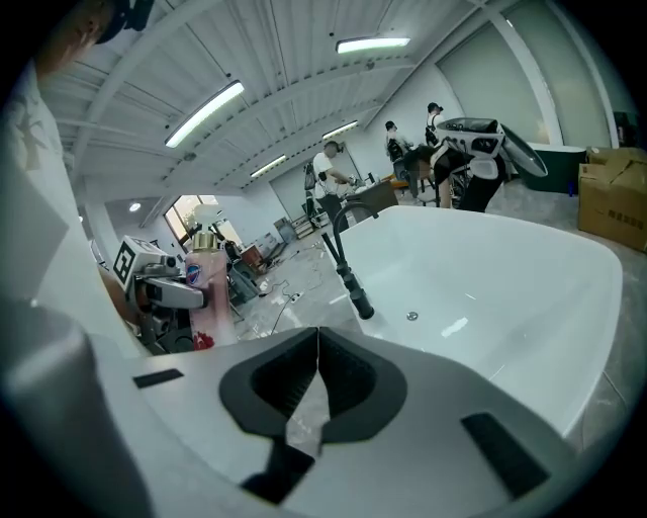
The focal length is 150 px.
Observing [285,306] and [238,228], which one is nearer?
[285,306]

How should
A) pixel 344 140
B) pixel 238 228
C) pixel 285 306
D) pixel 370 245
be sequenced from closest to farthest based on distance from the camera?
1. pixel 370 245
2. pixel 285 306
3. pixel 344 140
4. pixel 238 228

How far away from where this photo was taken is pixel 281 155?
13.433 ft

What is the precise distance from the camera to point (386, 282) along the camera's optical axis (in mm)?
1179

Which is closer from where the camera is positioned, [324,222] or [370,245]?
[370,245]

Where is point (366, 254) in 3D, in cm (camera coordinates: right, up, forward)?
(38.0, 0.0, 131.5)

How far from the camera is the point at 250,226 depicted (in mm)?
5135

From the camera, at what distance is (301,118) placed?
3017 mm

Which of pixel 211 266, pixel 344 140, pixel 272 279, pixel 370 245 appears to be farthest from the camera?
pixel 344 140

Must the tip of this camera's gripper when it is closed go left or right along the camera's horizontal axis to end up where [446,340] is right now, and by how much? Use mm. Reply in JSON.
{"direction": "right", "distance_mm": 615}

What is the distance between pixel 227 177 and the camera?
3.920 meters

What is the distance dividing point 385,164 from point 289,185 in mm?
3438

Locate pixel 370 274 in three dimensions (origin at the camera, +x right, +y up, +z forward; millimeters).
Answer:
(425, -182, 1334)

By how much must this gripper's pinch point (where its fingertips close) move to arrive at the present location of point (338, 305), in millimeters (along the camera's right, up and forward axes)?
(151, -436, 1324)

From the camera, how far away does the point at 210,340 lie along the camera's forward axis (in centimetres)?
16.4

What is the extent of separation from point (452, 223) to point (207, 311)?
41.65 inches

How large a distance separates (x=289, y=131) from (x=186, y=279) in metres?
4.625

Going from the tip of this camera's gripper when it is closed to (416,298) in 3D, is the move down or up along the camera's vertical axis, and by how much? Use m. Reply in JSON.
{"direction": "down", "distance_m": 0.241}

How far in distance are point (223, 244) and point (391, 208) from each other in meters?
2.630

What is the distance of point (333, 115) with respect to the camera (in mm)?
3463

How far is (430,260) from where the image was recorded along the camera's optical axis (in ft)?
3.185

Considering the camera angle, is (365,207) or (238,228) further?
(238,228)

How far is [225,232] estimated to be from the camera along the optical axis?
18.456 ft

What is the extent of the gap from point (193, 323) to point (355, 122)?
216.89 inches

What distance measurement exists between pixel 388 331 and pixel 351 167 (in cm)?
546.3

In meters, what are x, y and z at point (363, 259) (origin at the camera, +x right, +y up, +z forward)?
(0.354, -0.044, 1.320)

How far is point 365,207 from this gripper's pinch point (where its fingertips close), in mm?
579
